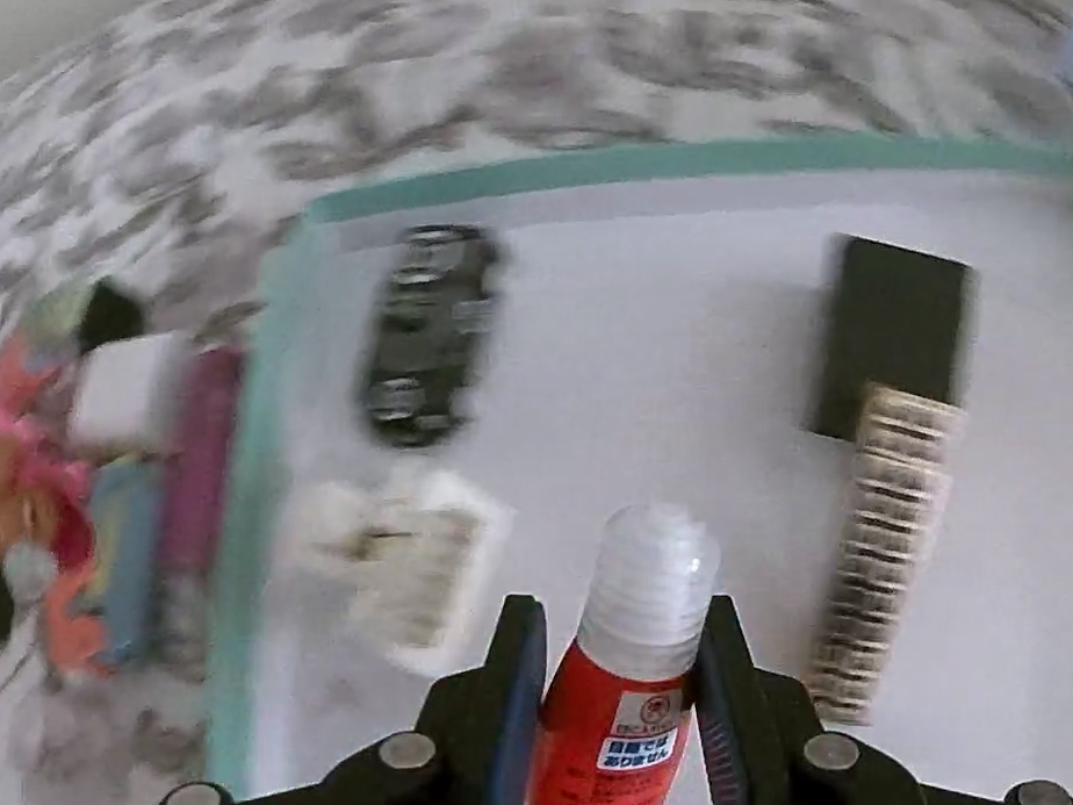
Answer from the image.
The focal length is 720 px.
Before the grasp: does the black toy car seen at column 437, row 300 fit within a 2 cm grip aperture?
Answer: Nope
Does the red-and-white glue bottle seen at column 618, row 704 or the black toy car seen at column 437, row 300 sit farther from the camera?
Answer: The black toy car
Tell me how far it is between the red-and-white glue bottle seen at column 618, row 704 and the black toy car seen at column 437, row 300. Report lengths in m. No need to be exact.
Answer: About 0.13 m
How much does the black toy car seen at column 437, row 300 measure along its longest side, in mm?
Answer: About 68 mm
